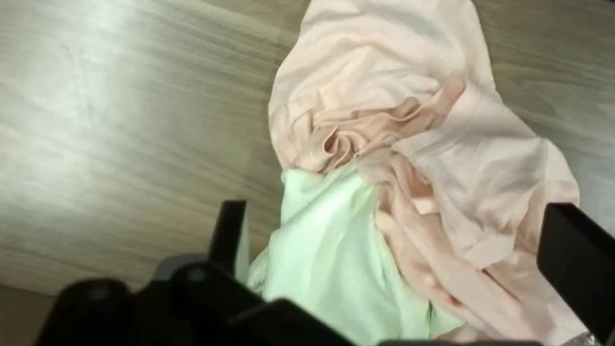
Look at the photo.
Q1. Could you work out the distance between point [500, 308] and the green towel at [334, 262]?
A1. 4.7 inches or so.

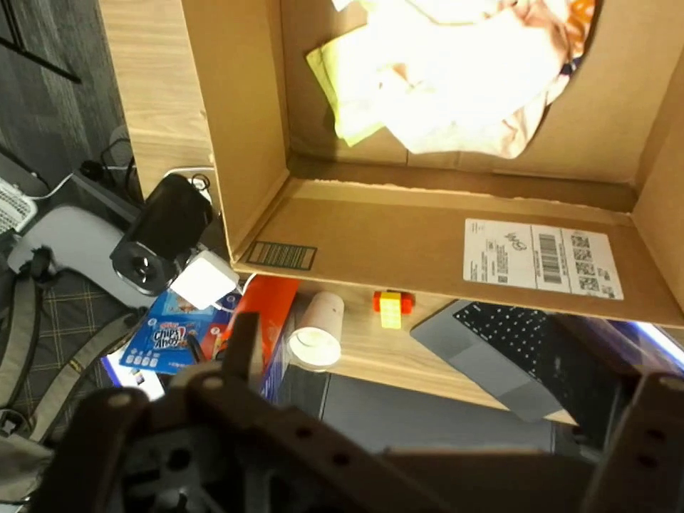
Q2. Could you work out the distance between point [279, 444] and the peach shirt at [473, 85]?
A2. 24.0 inches or so.

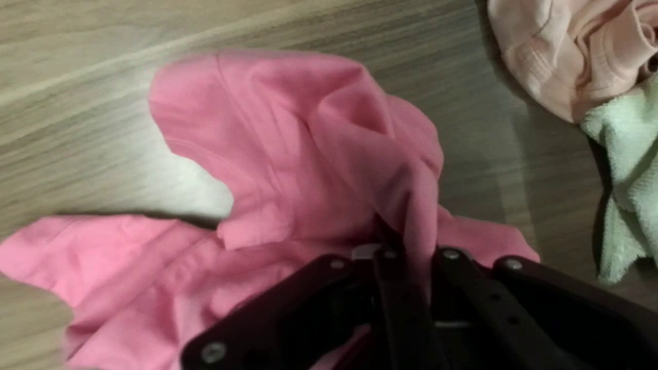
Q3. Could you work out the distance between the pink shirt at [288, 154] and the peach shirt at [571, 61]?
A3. 6.6 inches or so.

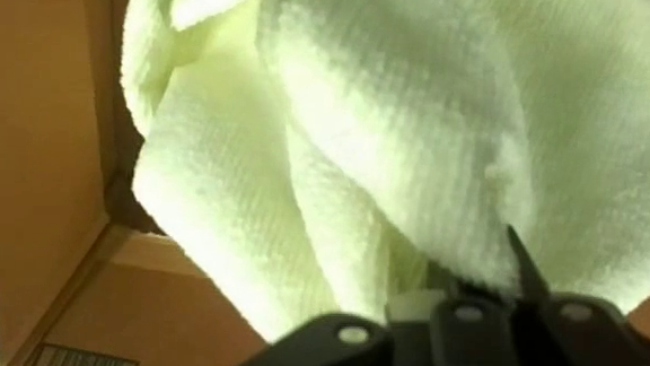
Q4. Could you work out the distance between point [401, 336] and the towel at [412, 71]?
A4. 2.1 inches or so.

